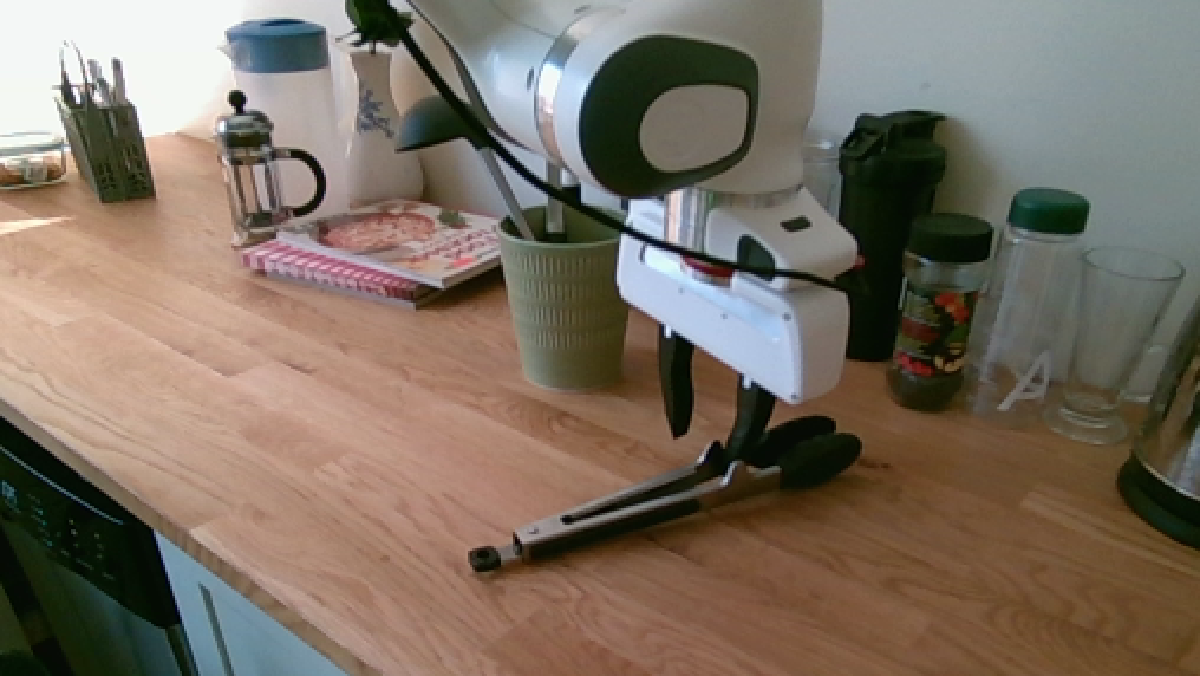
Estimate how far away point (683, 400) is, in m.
0.73
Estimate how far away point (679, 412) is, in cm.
73.3
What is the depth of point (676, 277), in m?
0.66
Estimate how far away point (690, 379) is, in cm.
72.3
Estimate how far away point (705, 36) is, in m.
0.49
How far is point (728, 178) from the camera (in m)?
0.56
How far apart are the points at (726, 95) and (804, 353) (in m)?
0.16
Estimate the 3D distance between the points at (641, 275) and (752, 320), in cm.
11.7
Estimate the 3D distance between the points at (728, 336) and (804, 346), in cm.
7.2
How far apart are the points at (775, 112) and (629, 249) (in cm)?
17.8
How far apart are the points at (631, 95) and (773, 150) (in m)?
0.12
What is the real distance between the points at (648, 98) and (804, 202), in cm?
15.6
